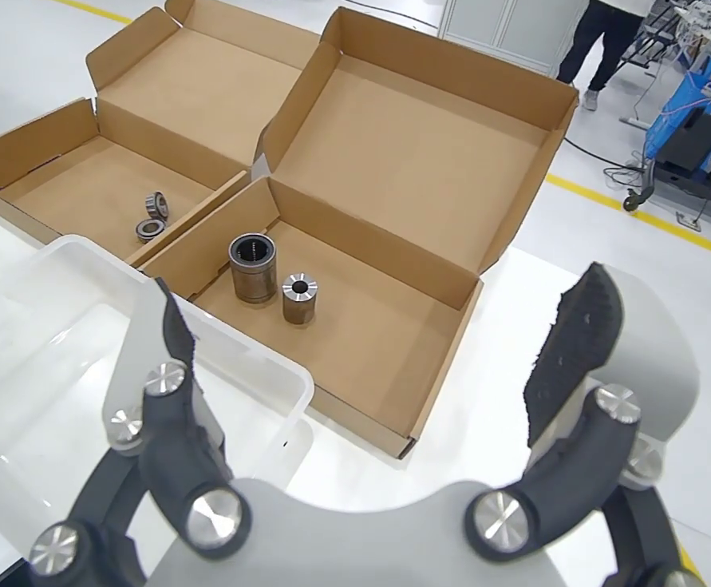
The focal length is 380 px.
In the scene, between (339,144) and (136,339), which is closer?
(136,339)

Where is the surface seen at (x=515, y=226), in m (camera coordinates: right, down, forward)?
(0.174, -0.073, 0.405)

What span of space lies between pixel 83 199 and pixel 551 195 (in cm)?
172.0

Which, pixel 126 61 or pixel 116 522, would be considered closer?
pixel 116 522

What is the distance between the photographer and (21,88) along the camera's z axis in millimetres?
1594

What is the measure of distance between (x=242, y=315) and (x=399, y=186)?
24.3 centimetres

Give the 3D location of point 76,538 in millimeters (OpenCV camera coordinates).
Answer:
(-50, 44, 70)

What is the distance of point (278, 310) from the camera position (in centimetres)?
46.3

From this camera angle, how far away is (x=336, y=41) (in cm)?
46.9

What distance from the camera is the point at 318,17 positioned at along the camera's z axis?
257.6 centimetres

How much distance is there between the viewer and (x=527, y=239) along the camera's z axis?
1.446m

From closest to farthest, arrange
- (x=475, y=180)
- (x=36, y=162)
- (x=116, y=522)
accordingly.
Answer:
(x=116, y=522), (x=475, y=180), (x=36, y=162)

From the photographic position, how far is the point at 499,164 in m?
0.444

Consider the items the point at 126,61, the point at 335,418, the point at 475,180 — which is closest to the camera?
the point at 335,418

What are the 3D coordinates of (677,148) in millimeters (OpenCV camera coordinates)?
(1519, -674, 1598)

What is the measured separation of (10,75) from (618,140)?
10.544ft

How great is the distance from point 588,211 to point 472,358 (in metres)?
1.526

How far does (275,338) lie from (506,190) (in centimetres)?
32.4

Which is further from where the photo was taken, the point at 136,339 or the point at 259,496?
the point at 136,339

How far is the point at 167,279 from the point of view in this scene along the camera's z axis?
421mm

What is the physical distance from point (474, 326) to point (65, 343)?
0.463m

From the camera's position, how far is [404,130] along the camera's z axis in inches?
18.46

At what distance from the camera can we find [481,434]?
40.3 centimetres
